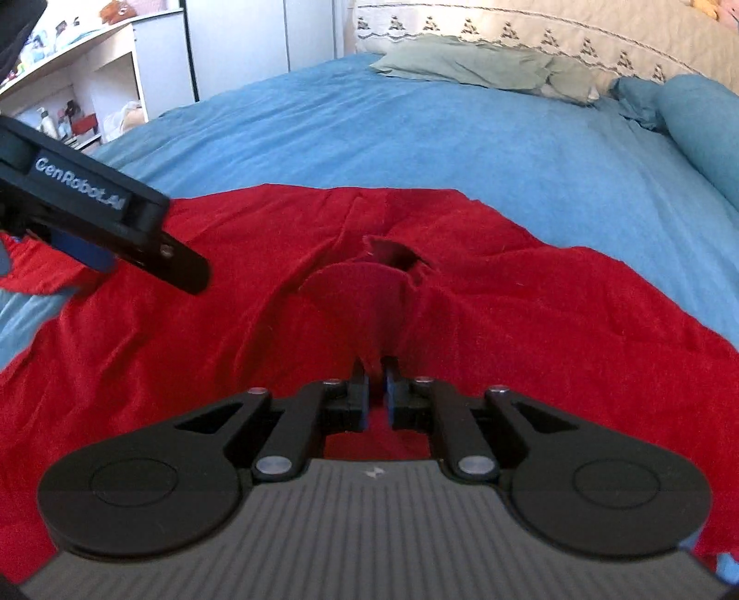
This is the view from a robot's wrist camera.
> Work out how far the red garment located at [508, 323] is from the camera's viewpoint. (in meters) No need to be exact. Answer in a sentence.
Looking through the camera, the red garment located at [508, 323] is about 0.14 m away.
> Work out how far pixel [191, 317] is from the camera's viewpoint. (in meters) No need to be exact. Answer in a sentence.
Looking through the camera, pixel [191, 317] is about 0.15 m away.
> Work out how far pixel [262, 256] is from the camera's viewpoint. (in meters) No need to be exact. Answer in a sentence.
Looking through the camera, pixel [262, 256] is about 0.18 m away.
> Work out how far the green-grey folded cloth located at [470, 66] is from the camera's viewpoint. (in meters) No need to be exact. Answer in a sentence.
Looking through the camera, the green-grey folded cloth located at [470, 66] is about 0.77 m away.
> Work out how far the patterned cream pillow located at [530, 33] is from the camera's viewpoint. (in meters) No need to be exact. Answer in a sentence.
Looking through the camera, the patterned cream pillow located at [530, 33] is about 0.84 m away.
> Work out how far pixel [495, 204] is from the camera's viewpoint. (in meters) No need to be exact. Answer in a sentence.
Looking through the camera, pixel [495, 204] is about 0.25 m away.
